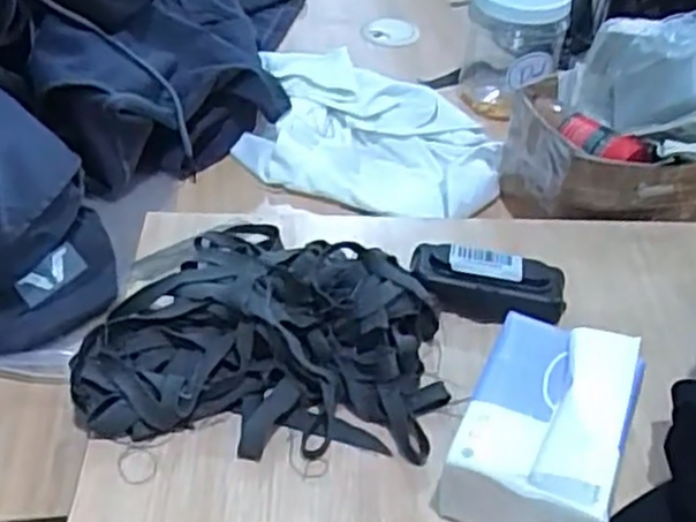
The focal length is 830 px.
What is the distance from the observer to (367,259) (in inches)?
21.29

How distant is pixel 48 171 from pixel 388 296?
255 mm

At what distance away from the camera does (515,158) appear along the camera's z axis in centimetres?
70.4

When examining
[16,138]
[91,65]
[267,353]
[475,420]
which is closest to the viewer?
[475,420]

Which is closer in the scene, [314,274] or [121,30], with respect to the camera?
[314,274]

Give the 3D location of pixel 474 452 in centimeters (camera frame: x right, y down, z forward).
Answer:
(6.6, 10.0, 43.4)

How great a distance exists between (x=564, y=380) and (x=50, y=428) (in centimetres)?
33.0

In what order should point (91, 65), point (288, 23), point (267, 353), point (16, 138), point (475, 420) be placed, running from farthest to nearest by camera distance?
1. point (288, 23)
2. point (91, 65)
3. point (16, 138)
4. point (267, 353)
5. point (475, 420)

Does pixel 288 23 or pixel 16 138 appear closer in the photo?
pixel 16 138

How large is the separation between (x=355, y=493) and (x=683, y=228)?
0.35 metres

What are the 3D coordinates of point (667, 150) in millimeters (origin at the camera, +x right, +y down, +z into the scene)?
(239, -83, 620)

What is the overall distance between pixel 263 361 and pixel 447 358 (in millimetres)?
125

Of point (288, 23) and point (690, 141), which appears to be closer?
point (690, 141)

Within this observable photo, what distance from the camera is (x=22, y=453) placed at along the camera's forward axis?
53.2 centimetres

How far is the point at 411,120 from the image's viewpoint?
0.78 m

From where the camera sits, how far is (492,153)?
2.434 ft

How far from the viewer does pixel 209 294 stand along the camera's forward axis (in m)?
0.52

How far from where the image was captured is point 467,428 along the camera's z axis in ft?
1.45

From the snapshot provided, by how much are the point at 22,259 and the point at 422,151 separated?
36.6 centimetres

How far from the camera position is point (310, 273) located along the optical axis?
533 mm

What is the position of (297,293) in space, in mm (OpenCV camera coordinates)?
(-32, 20, 526)

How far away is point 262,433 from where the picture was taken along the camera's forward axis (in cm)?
49.4

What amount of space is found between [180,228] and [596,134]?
337mm
